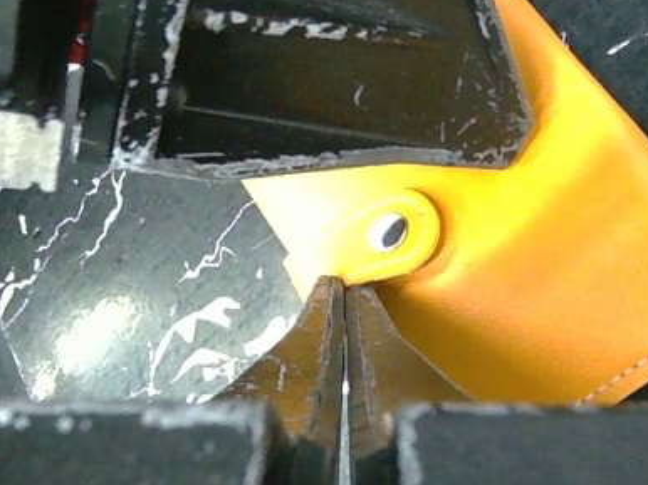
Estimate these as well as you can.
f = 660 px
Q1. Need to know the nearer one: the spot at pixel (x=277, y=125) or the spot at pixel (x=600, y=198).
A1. spot at pixel (x=277, y=125)

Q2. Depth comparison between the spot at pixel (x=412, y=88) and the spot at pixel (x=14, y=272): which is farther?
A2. spot at pixel (x=14, y=272)

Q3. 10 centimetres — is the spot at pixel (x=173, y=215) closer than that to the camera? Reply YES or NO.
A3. NO

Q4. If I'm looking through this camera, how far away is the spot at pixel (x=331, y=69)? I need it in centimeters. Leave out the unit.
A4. 10.2

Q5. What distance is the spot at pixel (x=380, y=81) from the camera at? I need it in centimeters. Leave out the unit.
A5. 10.6

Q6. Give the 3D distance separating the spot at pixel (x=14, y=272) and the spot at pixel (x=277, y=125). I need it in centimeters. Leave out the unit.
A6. 16.4

